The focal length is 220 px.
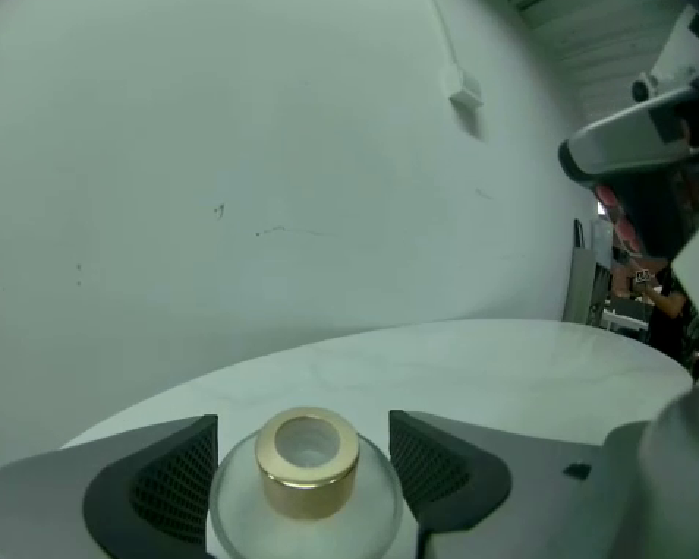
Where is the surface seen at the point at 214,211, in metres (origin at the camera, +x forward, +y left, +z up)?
(0.273, 0.185, 0.102)

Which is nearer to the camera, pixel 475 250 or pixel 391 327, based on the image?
pixel 391 327

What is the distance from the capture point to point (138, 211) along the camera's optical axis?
222 mm

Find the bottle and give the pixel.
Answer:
(307, 511)

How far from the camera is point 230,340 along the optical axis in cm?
29.8

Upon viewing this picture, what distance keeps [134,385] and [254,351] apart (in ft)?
0.703

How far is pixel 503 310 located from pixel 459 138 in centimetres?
49.3

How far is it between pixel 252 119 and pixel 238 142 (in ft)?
0.149

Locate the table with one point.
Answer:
(501, 363)

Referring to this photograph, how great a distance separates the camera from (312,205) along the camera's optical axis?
339mm

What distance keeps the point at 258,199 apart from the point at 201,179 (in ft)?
0.286

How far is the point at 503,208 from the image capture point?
56.7 centimetres

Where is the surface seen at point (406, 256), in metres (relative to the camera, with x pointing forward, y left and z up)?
(0.429, -0.109, 0.044)

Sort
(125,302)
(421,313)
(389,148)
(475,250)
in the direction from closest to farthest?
(125,302) → (389,148) → (421,313) → (475,250)

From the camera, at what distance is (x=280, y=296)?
1.081ft

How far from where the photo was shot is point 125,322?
0.717 feet

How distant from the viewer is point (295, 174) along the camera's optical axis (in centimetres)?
32.1

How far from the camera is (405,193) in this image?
0.412m
